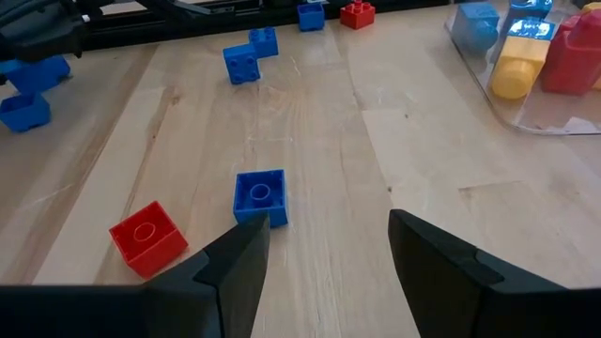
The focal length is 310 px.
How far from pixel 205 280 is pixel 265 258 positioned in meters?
0.04

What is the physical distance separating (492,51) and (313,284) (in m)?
0.31

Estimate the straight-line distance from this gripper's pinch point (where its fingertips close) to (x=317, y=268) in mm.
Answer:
80

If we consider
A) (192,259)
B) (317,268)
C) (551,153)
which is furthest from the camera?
(551,153)

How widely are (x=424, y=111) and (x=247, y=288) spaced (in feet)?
0.79

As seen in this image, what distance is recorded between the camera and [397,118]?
0.867 ft

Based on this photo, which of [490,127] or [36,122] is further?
[36,122]

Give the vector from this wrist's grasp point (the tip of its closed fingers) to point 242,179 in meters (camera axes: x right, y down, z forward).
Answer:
(-0.050, -0.012, 0.094)

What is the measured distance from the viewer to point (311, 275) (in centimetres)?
17.6

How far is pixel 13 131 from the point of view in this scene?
0.30 meters

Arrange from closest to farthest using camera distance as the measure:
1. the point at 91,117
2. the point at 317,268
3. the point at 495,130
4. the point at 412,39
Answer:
the point at 317,268, the point at 495,130, the point at 91,117, the point at 412,39

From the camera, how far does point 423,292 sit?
0.272 feet

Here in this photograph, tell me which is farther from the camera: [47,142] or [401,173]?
[47,142]

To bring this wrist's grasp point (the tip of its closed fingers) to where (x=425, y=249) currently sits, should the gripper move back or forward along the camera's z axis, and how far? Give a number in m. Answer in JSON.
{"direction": "back", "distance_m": 0.029}

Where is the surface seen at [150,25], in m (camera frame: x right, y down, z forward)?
(-0.208, -0.199, 0.416)

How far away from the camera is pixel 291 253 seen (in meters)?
0.19

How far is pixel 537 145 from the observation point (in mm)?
227

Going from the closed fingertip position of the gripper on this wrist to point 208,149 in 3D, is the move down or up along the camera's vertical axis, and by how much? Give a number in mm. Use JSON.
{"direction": "up", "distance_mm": 36}

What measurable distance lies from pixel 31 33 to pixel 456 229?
379 mm

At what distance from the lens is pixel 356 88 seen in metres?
0.30

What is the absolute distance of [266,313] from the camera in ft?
0.54

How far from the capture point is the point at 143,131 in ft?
0.94

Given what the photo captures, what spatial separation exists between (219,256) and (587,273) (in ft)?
0.65

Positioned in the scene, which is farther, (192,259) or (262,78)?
(262,78)

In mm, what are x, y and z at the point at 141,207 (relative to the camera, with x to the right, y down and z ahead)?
(-118, 27, 223)

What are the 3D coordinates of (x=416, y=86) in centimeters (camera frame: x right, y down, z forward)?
(11.1, -8.1, 29.4)

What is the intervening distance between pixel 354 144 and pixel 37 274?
236mm
